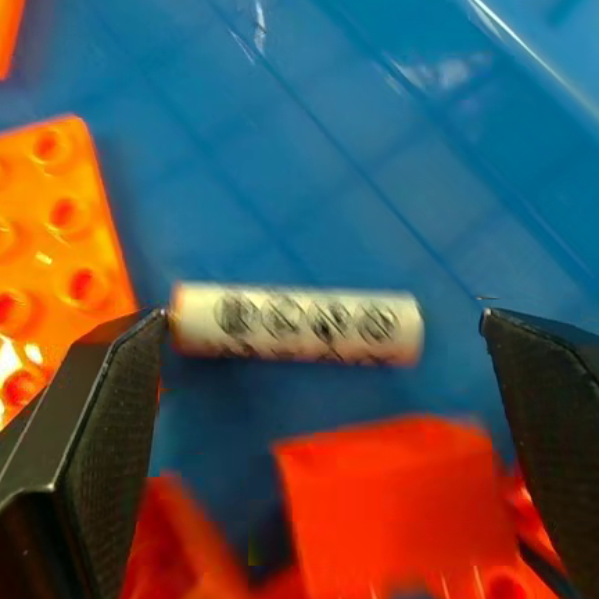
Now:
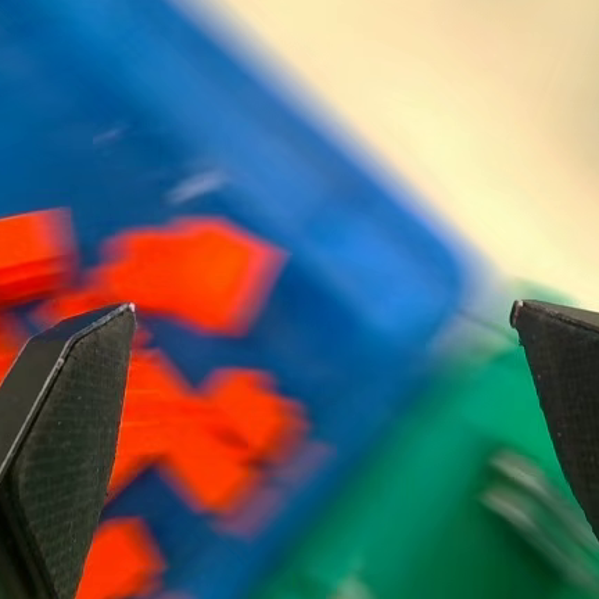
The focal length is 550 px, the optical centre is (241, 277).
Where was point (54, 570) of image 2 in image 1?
on the gripper
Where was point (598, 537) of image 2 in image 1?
on the gripper
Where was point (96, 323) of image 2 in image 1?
on the gripper
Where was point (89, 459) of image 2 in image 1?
on the gripper
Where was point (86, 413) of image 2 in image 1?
on the gripper
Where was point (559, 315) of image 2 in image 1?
on the gripper
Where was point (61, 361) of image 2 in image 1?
on the gripper
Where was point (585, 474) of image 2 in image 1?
on the gripper
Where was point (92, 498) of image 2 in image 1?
on the gripper
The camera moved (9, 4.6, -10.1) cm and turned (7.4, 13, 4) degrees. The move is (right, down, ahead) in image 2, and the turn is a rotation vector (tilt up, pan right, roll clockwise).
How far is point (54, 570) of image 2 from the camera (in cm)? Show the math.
Match in image 1: it moves with the camera, so can't triangulate
Depth by eye ≈ 6.4 cm
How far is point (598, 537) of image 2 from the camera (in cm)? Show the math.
Match in image 1: it moves with the camera, so can't triangulate
Depth by eye ≈ 7.6 cm
